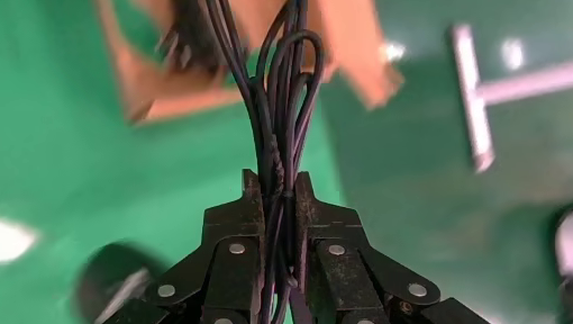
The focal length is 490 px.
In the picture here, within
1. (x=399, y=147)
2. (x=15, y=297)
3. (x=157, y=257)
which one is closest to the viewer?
(x=15, y=297)

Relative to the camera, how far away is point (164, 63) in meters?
0.402

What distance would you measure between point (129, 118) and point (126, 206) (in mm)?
70

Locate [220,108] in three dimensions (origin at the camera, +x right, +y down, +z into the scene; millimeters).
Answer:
(-59, -47, 432)

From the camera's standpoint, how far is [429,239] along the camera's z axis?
1.555 meters

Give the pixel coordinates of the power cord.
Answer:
(181, 3)

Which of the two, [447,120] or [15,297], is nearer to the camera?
[15,297]

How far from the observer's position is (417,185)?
5.052 ft

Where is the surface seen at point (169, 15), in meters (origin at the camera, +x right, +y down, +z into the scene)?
(-0.099, -0.123, 0.407)

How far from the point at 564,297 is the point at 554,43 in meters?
0.950

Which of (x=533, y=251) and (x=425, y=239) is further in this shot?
(x=533, y=251)

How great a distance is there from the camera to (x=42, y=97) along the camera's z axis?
35.1 centimetres

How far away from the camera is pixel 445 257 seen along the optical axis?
1584 mm

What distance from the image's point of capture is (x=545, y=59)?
191.1 centimetres

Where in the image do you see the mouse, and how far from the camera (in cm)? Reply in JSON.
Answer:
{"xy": [111, 280], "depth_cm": 36.8}

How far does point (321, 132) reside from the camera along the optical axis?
48.9 cm

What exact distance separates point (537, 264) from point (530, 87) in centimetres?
63.2

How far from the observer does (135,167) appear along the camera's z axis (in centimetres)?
38.6

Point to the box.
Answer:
(326, 3)

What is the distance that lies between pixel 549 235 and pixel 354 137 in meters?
0.946
